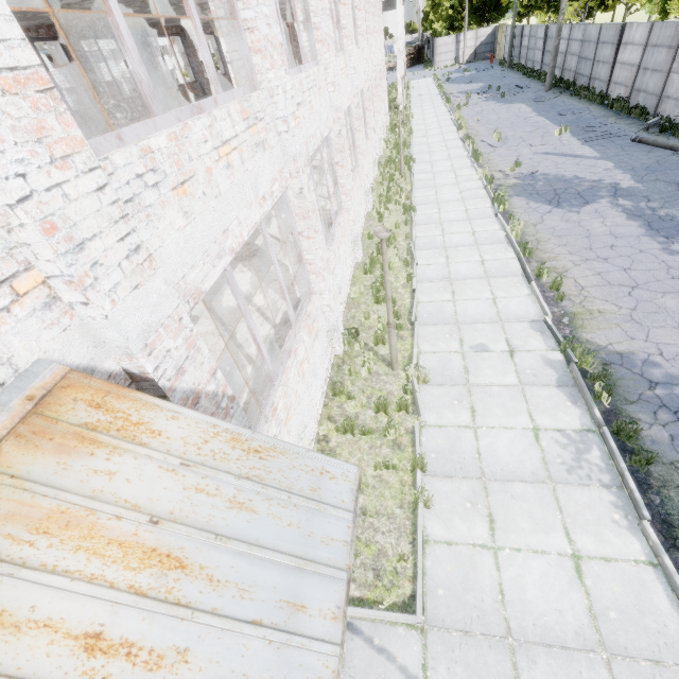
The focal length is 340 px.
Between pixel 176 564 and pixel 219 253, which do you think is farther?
pixel 219 253

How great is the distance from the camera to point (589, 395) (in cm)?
621

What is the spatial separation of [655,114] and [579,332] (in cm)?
1903

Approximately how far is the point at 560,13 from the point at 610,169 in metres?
19.9

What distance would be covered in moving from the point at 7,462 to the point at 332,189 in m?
10.1

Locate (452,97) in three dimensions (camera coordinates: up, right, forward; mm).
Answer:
(23296, 10858, 32625)

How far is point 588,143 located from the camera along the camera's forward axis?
16531mm

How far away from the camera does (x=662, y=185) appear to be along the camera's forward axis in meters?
12.1

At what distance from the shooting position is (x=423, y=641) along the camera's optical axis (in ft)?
13.9

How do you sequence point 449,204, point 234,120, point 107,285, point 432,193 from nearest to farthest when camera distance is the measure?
point 107,285 → point 234,120 → point 449,204 → point 432,193

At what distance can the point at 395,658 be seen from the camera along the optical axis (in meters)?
4.16

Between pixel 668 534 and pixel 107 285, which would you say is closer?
pixel 107 285

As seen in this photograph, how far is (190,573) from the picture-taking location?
1.49 m

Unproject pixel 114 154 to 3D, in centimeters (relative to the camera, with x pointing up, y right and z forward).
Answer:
(129, -157, 236)

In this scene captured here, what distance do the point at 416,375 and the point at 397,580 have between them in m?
3.66

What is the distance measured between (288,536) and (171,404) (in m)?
0.97

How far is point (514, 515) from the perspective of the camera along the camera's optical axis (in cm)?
510

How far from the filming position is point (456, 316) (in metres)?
8.68

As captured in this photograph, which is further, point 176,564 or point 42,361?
point 42,361

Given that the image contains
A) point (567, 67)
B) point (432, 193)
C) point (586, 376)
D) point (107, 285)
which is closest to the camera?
point (107, 285)

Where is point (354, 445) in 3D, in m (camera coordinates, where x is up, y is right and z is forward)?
(-2.00, 0.29, 6.44)

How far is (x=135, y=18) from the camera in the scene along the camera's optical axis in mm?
14141

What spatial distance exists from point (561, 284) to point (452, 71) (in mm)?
54528
